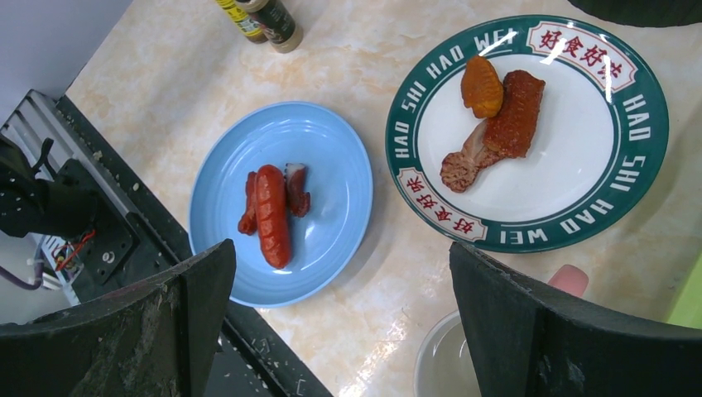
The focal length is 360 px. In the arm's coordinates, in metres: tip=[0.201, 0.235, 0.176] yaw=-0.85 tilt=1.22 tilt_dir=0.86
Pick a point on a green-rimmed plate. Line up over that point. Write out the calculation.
Green-rimmed plate: pixel (549, 198)
Going straight down, the gripper lands at: (414, 285)
Offset right in the image ~ 0.108 m
Offset up in the image ~ 0.061 m
Image right, in the arm's axes = (cos(yaw), sin(yaw)) = (cos(-0.85), sin(-0.85)) = (0.660, -0.751)
Image up, in the arm's axes = (-sin(yaw), cos(yaw)) = (0.751, 0.660)
Move = offset right * image right + offset up * image up = 0.108 * (0.660, -0.751) + 0.061 * (0.751, 0.660) = (0.117, -0.041) m
Goal = tip + move = (0.201, 0.235) + (0.117, -0.041) = (0.318, 0.194) m
Length of the move = sqrt(0.117**2 + (-0.041)**2) = 0.124 m
Already lined up (within 0.02 m)? 0.124 >= 0.02, so no
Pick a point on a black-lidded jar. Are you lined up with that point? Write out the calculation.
Black-lidded jar: pixel (274, 24)
Going straight down, the gripper lands at: (414, 285)
Offset right in the image ~ -0.123 m
Offset up in the image ~ 0.268 m
Image right, in the arm's axes = (cos(yaw), sin(yaw)) = (cos(-0.85), sin(-0.85)) = (0.660, -0.751)
Image up, in the arm's axes = (-sin(yaw), cos(yaw)) = (0.751, 0.660)
Move = offset right * image right + offset up * image up = -0.123 * (0.660, -0.751) + 0.268 * (0.751, 0.660) = (0.120, 0.269) m
Goal = tip + move = (0.201, 0.235) + (0.120, 0.269) = (0.321, 0.504) m
Length of the move = sqrt(0.120**2 + 0.269**2) = 0.295 m
Lined up (within 0.02 m)? 0.295 >= 0.02, so no
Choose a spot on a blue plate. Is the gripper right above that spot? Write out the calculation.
Blue plate: pixel (293, 131)
Going straight down, the gripper lands at: (414, 285)
Offset right in the image ~ -0.113 m
Offset up in the image ~ 0.156 m
Image right, in the arm's axes = (cos(yaw), sin(yaw)) = (cos(-0.85), sin(-0.85)) = (0.660, -0.751)
Image up, in the arm's axes = (-sin(yaw), cos(yaw)) = (0.751, 0.660)
Move = offset right * image right + offset up * image up = -0.113 * (0.660, -0.751) + 0.156 * (0.751, 0.660) = (0.043, 0.188) m
Goal = tip + move = (0.201, 0.235) + (0.043, 0.188) = (0.244, 0.423) m
Length of the move = sqrt(0.043**2 + 0.188**2) = 0.193 m
Lined up (within 0.02 m)? 0.193 >= 0.02, so no
